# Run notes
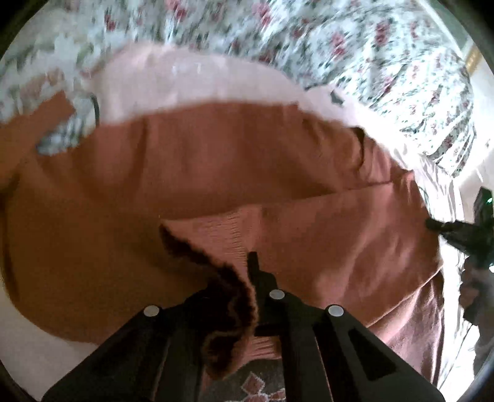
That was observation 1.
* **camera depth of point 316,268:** 148 mm
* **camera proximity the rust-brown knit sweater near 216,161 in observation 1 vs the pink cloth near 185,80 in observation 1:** The rust-brown knit sweater
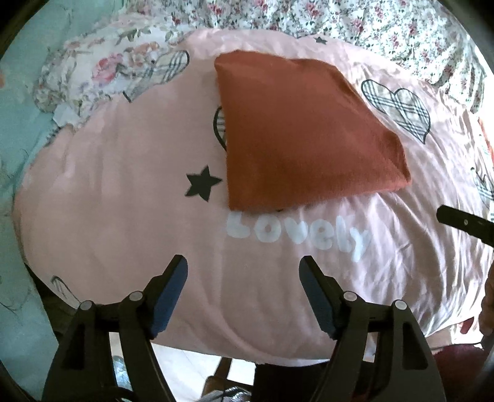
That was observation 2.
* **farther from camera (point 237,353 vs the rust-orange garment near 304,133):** The rust-orange garment near 304,133
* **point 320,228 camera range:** 193 mm
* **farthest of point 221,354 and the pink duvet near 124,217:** The pink duvet near 124,217
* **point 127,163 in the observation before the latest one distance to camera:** 133 mm
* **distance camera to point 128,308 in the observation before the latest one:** 97 mm
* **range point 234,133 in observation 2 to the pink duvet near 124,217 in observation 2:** 167 mm
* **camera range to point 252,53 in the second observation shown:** 280 mm
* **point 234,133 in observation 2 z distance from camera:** 202 mm
